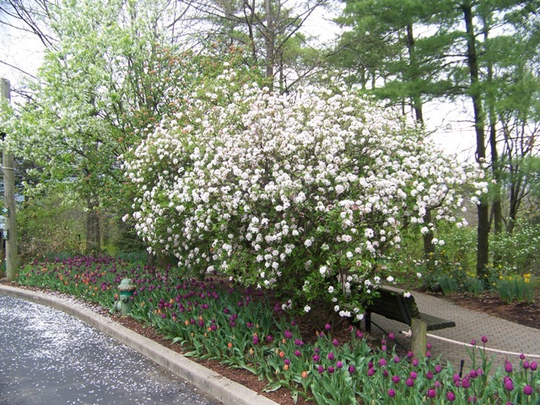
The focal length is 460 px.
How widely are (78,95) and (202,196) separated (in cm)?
622

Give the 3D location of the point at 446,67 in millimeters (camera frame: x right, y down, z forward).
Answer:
(3538, -2710, 9258)

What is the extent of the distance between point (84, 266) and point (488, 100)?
928 cm

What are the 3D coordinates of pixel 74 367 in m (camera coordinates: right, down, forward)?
(-2.25, 1.90, 5.34)

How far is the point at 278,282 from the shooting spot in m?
5.45

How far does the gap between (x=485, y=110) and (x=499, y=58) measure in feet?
3.28

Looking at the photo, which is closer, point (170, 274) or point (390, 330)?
point (390, 330)

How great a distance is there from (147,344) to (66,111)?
5.78m

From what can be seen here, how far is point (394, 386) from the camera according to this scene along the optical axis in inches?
144

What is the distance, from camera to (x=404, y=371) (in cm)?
393

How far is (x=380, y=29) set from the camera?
1001cm

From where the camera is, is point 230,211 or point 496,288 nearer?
point 230,211

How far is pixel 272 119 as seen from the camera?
18.1 feet

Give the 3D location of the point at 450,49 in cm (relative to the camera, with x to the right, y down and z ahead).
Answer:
(362, -308, 929)

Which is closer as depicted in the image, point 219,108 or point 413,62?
point 219,108

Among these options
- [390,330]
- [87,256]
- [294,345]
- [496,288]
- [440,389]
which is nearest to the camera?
[440,389]

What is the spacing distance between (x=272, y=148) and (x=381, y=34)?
288 inches

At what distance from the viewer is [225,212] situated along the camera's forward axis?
523 centimetres

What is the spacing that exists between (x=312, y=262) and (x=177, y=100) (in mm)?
5057

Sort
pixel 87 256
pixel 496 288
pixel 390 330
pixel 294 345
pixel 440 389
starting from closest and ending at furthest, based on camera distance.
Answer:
pixel 440 389 → pixel 294 345 → pixel 390 330 → pixel 496 288 → pixel 87 256

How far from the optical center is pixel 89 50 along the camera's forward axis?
9867 mm

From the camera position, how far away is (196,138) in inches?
250

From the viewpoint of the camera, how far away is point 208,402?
4.32m
